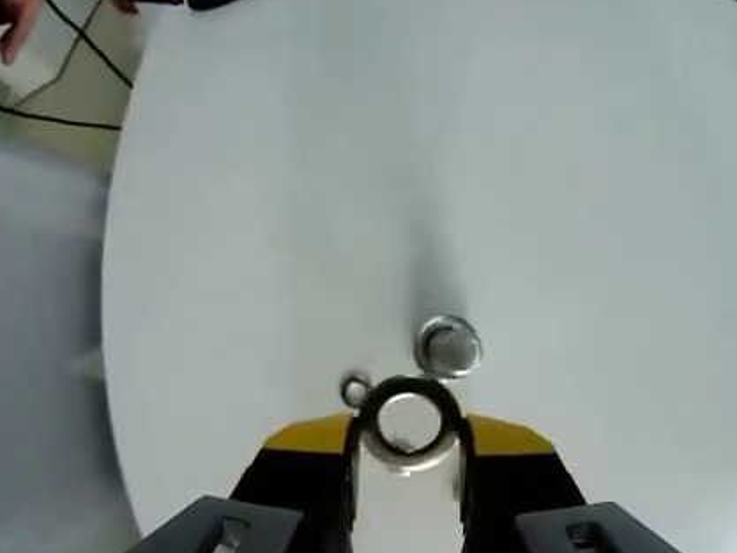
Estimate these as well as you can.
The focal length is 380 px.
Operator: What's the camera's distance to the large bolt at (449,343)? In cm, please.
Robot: 14.3 cm
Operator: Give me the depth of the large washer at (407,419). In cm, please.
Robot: 20.1 cm
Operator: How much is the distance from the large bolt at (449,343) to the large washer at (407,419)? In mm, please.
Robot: 80 mm
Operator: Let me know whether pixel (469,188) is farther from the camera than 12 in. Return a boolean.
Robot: False
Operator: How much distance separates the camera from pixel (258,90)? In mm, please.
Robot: 248 mm
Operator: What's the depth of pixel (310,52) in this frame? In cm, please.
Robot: 25.1 cm
